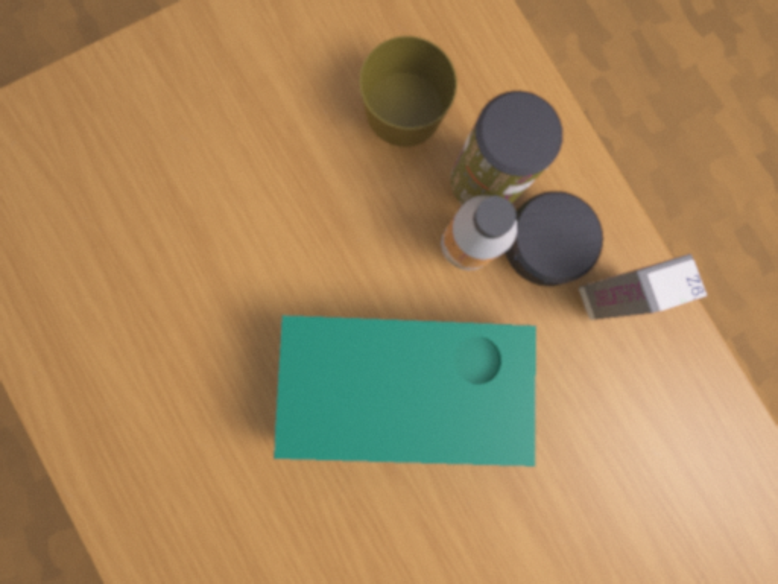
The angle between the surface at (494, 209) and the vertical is 90 degrees.
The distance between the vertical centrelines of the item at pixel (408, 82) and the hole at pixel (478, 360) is 9.7 inches.
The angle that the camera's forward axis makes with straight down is 6 degrees.
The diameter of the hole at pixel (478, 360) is 1.5 inches.
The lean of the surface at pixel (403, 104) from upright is 90 degrees.
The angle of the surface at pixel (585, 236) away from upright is 90 degrees.
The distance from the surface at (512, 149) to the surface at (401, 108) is 6.4 inches.
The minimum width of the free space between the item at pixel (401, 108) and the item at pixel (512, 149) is 1.1 inches.
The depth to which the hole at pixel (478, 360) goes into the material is 0.3 inches.
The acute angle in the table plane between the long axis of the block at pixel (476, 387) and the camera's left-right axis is 2 degrees.
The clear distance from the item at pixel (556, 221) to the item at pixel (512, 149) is 0.3 inches.
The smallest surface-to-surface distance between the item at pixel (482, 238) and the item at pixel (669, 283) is 3.4 inches.
